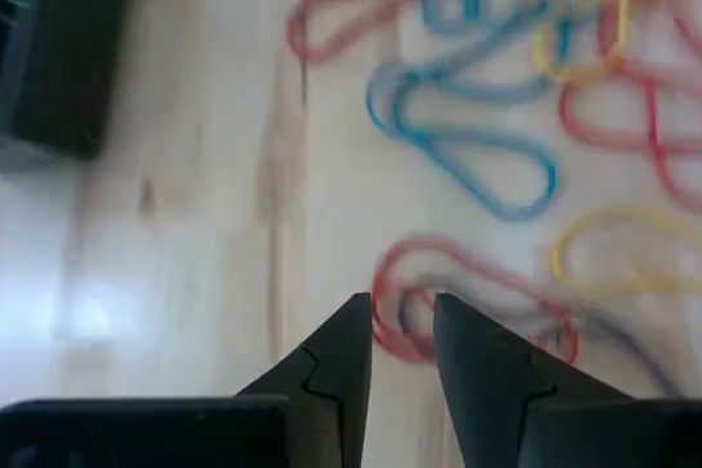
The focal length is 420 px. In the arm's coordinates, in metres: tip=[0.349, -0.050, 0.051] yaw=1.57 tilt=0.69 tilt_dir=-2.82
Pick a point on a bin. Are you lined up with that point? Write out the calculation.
Bin: pixel (24, 72)
Going straight down, the gripper lands at: (426, 328)
Offset right in the picture ≈ -0.151 m
Offset up in the picture ≈ 0.101 m
Picture right, in the arm's axes = (cos(yaw), sin(yaw)) = (cos(1.57), sin(1.57)) = (0.001, 1.000)
Picture up, in the arm's axes = (-sin(yaw), cos(yaw)) = (-1.000, 0.001)
Move = offset right × picture right + offset up × picture up = -0.151 × (0.001, 1.000) + 0.101 × (-1.000, 0.001) = (-0.101, -0.151) m
Target = tip + move = (0.349, -0.050) + (-0.101, -0.151) = (0.248, -0.201) m
Length of the move = √((-0.101)² + (-0.151)²) = 0.182 m
Lined up (within 0.02 m)? 0.182 ≥ 0.02, so no
